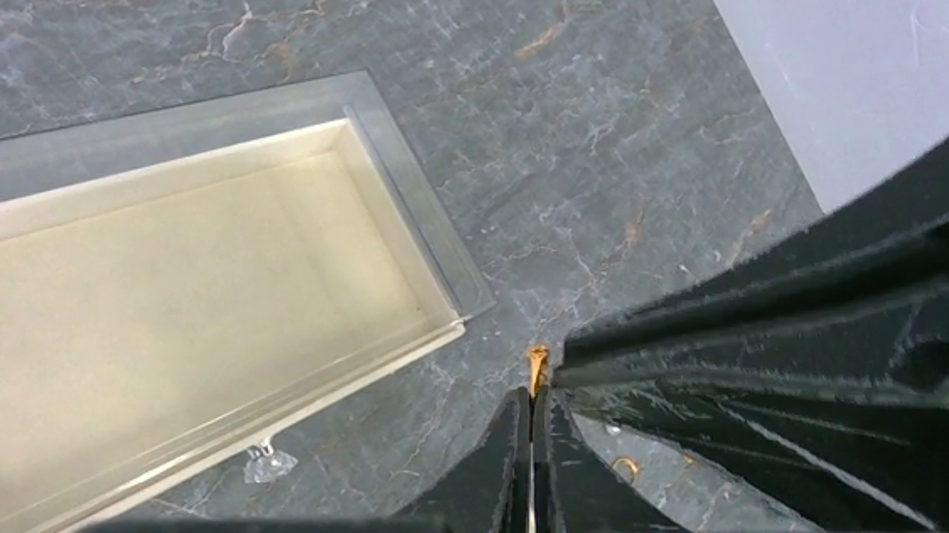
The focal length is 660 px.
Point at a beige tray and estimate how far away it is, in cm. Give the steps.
Location: (187, 304)
Opposite edges: (90, 181), (229, 452)
Apparent size = √((229 − 90)² + (452 − 181)²) = 305 px
Actual size ≈ 13.2 cm
Distance = focal length × actual size ÷ apparent size = 660 × 13.2 ÷ 305 = 28.6 cm
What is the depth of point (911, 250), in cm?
10.0
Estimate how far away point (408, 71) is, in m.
0.468
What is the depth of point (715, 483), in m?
0.509
